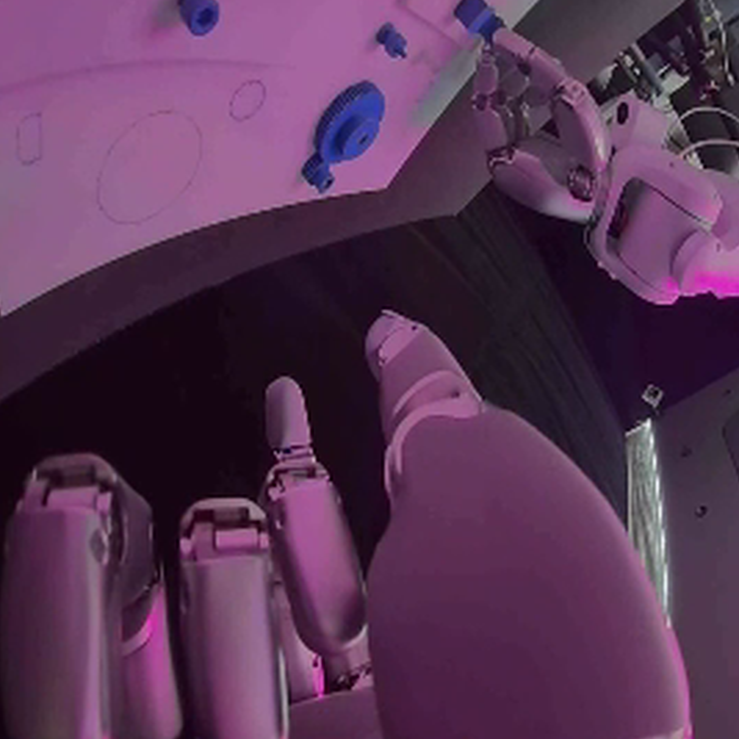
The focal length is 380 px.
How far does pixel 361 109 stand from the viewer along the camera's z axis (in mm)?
259

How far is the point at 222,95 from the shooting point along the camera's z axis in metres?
0.179

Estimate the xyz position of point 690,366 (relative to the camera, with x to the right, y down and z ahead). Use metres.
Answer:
(2.223, -0.136, 2.034)

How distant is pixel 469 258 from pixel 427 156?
133.7 cm

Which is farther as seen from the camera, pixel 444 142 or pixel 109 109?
pixel 444 142

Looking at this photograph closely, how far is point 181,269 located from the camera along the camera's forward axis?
0.909ft

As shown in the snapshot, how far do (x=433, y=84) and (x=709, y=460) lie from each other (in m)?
2.390

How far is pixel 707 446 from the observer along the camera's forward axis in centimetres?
168.6

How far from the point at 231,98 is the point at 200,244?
0.114m

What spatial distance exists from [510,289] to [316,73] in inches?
75.47

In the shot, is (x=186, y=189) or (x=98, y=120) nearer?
(x=98, y=120)

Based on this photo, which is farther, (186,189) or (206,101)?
(186,189)

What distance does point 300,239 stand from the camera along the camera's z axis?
40.5 centimetres

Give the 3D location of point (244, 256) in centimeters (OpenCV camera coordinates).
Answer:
(-11.7, -8.9, 34.3)

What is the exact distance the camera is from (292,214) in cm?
34.7

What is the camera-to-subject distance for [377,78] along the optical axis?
259 mm

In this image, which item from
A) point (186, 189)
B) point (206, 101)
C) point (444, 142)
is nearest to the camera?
point (206, 101)

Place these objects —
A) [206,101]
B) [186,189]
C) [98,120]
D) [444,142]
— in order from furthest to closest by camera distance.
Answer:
[444,142] → [186,189] → [206,101] → [98,120]

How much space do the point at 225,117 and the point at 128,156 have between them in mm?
57

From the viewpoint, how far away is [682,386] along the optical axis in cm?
209.1

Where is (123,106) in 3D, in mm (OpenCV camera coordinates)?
(-109, -100, 137)

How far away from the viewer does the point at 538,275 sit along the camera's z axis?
7.396ft

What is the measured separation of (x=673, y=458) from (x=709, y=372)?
2.107 feet
